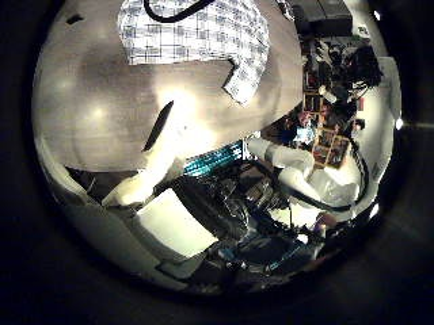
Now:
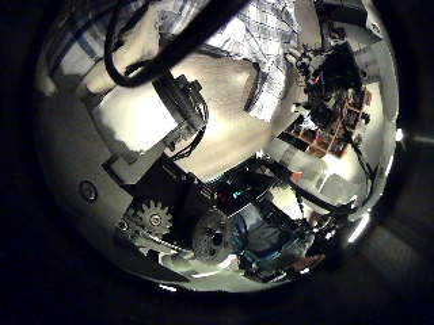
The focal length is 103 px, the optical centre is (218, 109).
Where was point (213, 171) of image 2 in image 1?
[195, 146]
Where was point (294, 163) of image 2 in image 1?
[278, 156]
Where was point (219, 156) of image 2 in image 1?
[200, 130]
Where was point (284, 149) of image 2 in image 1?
[267, 146]
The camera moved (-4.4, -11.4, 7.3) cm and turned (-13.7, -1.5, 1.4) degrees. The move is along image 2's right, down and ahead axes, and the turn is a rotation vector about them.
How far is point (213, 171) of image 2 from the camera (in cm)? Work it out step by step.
Same point in image 1: (195, 146)
Lens distortion: too large to triangulate
Depth ≈ 22.8 cm
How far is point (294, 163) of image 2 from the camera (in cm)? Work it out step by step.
Same point in image 1: (278, 156)
Lens distortion: too large to triangulate
Depth ≈ 31.0 cm
